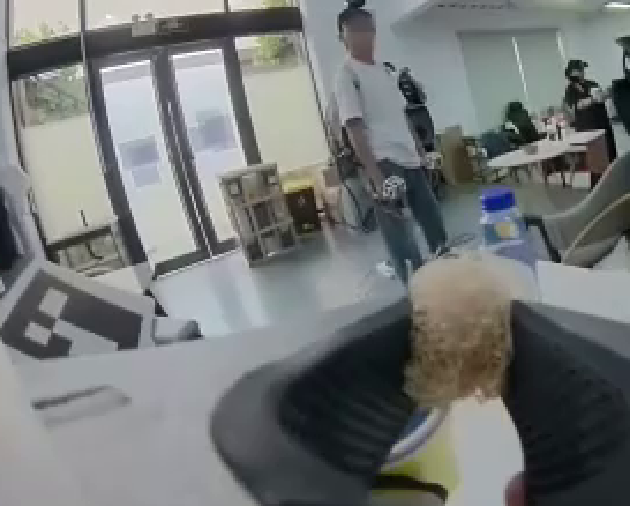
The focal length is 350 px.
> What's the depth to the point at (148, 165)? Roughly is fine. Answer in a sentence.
From the viewpoint of this photo, the point at (148, 165) is 4.0 meters away.
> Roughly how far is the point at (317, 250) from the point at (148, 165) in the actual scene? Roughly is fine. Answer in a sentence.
As the crow flies, the point at (317, 250) to the point at (148, 165) is 2.1 meters.
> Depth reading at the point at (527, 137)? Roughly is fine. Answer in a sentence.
The depth of the point at (527, 137) is 4.2 meters.
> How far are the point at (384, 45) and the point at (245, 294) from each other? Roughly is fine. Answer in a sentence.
The distance separating the point at (384, 45) and the point at (245, 294) is roughly 3.4 meters.
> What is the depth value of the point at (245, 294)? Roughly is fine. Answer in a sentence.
Seen from the camera, the point at (245, 294) lies at a depth of 3.1 meters.
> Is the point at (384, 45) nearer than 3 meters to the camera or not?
no
